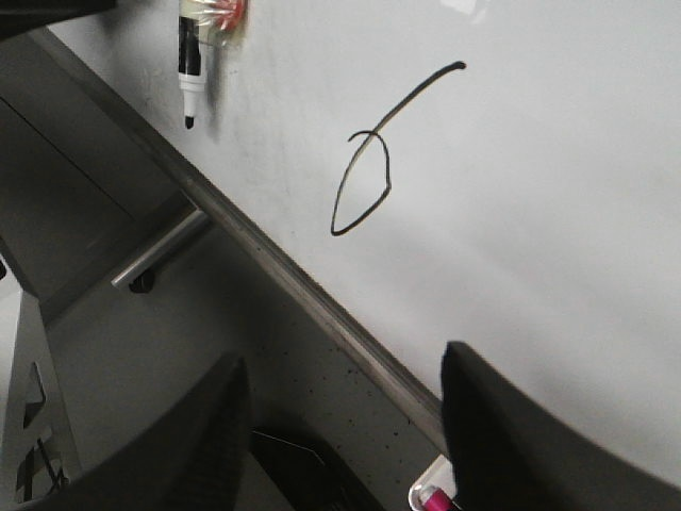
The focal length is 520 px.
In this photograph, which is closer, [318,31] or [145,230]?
[318,31]

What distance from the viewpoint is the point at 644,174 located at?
0.162 metres

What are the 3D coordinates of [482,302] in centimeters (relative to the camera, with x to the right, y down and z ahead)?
(5.6, 2.4, 21.3)

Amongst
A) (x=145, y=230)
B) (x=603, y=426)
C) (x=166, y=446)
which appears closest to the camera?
(x=166, y=446)

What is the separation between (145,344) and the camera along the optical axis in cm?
132.3

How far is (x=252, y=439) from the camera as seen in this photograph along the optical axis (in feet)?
3.429

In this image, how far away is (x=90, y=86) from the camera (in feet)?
1.373

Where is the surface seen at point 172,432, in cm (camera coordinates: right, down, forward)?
(-2.6, 2.9, 8.0)

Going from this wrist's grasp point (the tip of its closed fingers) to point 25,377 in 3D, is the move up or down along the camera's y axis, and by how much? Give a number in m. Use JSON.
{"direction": "down", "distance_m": 0.090}

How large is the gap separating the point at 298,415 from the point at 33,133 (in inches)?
31.29

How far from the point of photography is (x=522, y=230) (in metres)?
0.194

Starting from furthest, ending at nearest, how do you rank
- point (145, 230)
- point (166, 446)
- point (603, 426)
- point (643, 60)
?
point (145, 230) → point (603, 426) → point (643, 60) → point (166, 446)

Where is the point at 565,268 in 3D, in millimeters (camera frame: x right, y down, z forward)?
(78, 9, 186)

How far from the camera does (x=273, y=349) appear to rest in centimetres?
118.9

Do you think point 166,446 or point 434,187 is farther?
point 434,187

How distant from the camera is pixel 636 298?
17.1 cm

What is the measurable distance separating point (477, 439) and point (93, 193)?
132.5 centimetres

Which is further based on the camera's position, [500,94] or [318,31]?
[318,31]

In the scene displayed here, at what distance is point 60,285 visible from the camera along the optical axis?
4.468 feet

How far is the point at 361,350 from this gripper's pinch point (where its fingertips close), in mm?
150

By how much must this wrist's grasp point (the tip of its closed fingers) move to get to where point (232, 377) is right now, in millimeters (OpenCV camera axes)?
(-22, -7, -18)

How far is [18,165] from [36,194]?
8.9 cm

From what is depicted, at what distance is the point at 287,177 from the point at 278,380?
3.084 ft

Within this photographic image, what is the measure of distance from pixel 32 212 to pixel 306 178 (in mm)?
1148

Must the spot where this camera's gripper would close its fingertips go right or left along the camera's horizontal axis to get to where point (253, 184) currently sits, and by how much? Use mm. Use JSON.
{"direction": "left", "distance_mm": 54}

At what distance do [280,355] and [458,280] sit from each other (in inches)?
39.56

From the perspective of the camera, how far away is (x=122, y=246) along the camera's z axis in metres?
1.394
